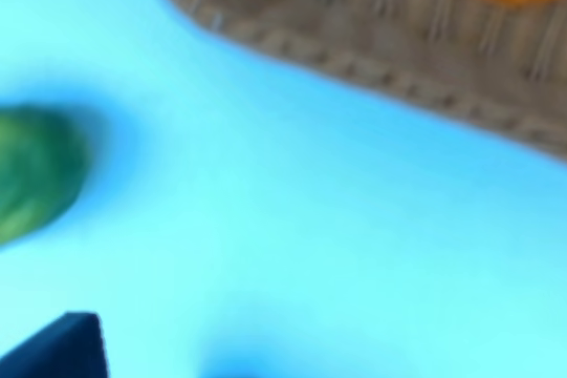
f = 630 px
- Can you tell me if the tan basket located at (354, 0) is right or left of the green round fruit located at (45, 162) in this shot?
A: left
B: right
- B
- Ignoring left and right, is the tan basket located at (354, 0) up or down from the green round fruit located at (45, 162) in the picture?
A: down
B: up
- B
